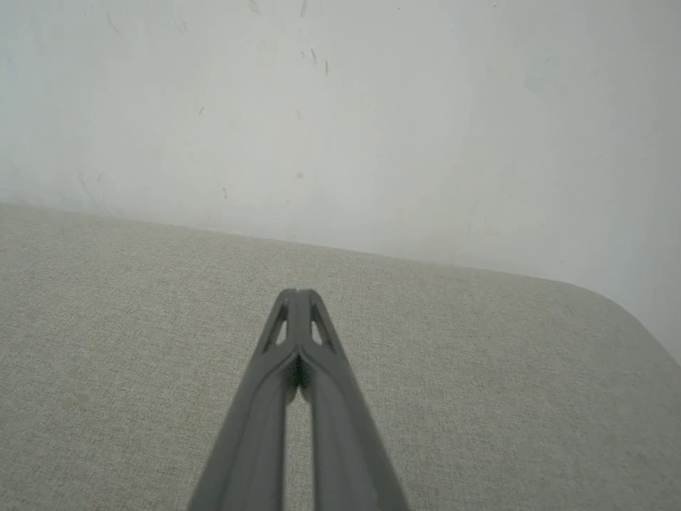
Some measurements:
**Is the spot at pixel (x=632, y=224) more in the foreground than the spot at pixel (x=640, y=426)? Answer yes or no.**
no

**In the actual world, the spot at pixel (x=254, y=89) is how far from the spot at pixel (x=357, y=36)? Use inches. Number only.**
5.9

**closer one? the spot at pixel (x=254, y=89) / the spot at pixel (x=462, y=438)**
spot at pixel (x=462, y=438)

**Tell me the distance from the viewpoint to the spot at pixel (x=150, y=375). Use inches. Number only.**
9.3

